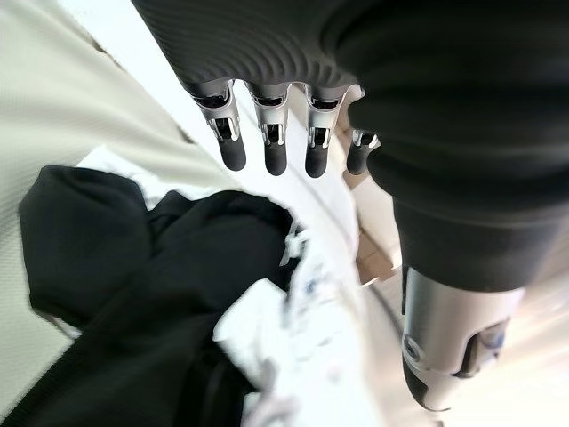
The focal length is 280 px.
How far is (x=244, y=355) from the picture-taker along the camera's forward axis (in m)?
0.23

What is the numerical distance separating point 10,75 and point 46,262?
0.684ft

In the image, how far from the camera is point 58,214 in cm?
19.7

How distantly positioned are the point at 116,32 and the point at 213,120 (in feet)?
1.69

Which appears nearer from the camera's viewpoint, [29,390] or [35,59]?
[29,390]

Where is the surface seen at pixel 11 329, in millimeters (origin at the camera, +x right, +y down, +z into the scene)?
(-178, 64, 173)

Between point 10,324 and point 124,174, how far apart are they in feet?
0.57

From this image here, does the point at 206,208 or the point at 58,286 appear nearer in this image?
the point at 58,286

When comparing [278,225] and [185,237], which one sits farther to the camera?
[278,225]

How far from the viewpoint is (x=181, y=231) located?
0.26 meters

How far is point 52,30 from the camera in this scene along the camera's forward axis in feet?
1.11

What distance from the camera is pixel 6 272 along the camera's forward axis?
183mm

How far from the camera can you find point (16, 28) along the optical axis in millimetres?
295

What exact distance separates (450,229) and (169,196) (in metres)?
0.28

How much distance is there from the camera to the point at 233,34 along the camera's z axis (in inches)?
2.65

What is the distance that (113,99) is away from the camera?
362 mm

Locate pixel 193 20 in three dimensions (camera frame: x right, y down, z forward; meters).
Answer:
(-0.023, -0.049, 0.065)
